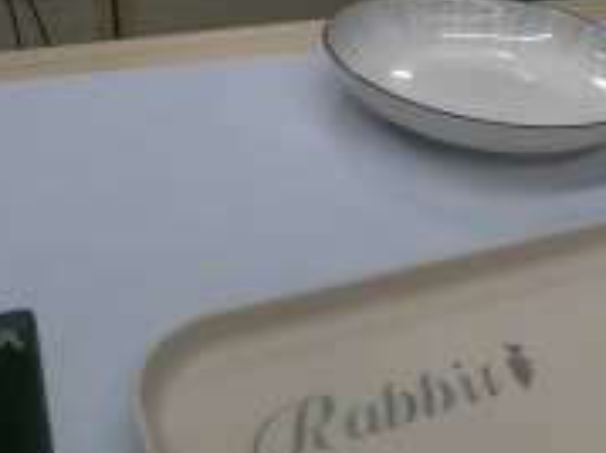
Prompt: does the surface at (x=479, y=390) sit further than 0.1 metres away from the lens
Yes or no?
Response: Yes.

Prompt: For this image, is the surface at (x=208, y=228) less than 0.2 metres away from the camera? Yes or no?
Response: No.

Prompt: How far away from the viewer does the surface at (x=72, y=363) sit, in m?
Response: The camera is 0.242 metres from the surface at (x=72, y=363).

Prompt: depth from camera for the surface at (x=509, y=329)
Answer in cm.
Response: It's 25.9 centimetres away.

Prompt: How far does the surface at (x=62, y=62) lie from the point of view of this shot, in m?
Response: That's 0.490 metres.

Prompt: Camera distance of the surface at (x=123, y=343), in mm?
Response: 251 millimetres, roughly.

